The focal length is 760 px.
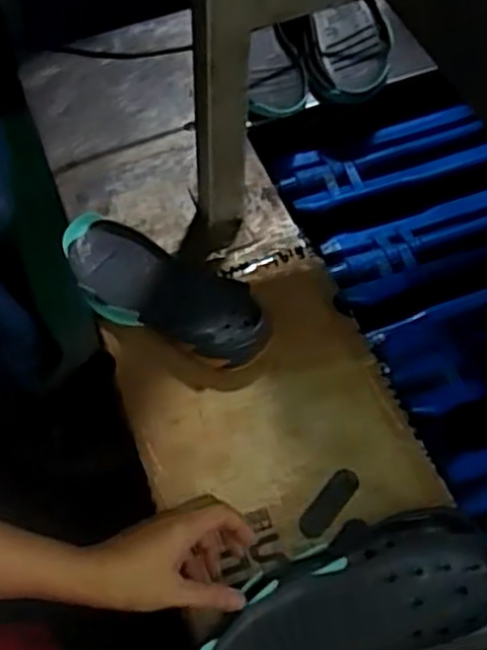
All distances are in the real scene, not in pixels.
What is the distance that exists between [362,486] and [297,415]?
85 mm

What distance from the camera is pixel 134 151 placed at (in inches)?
35.80

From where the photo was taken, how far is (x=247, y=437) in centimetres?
72.1

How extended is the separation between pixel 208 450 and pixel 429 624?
0.235 metres

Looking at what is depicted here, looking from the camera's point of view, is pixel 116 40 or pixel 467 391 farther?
pixel 116 40

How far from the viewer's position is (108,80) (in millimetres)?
947

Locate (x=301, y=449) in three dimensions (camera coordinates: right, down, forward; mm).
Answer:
(52, 113, 715)

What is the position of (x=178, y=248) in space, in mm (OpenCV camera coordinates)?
(-73, -85, 836)

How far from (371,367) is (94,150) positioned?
1.378ft

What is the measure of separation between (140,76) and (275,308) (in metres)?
0.377

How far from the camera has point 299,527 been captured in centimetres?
68.1

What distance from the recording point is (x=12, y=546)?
49.0 cm

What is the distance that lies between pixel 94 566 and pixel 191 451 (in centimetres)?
20.8

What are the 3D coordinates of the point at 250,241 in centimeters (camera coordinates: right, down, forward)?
(0.6, -9.3, 84.0)

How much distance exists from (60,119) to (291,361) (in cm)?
43.2

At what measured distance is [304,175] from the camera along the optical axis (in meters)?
0.951

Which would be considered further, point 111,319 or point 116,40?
point 116,40

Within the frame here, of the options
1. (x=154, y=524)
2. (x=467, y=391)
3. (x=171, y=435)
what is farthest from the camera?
(x=467, y=391)

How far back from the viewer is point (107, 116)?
93.3 centimetres

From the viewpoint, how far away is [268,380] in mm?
748

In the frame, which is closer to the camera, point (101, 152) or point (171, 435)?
point (171, 435)

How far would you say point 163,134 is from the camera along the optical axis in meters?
0.916

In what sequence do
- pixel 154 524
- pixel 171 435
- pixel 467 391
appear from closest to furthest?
pixel 154 524
pixel 171 435
pixel 467 391
